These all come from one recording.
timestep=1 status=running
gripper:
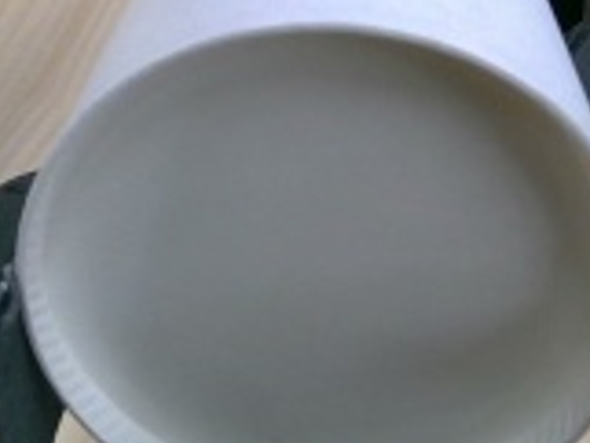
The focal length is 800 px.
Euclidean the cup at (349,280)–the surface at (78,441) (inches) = 8.1
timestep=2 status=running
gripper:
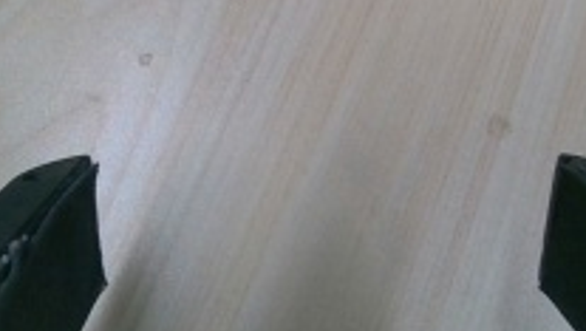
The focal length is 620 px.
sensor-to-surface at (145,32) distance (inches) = 5.6
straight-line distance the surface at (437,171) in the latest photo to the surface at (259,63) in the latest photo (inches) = 1.9
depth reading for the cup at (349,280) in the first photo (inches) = 3.1
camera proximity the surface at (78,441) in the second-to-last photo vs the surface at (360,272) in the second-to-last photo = surface at (360,272) in the second-to-last photo
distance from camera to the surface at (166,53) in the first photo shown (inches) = 2.6
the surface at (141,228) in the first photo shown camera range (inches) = 3.0
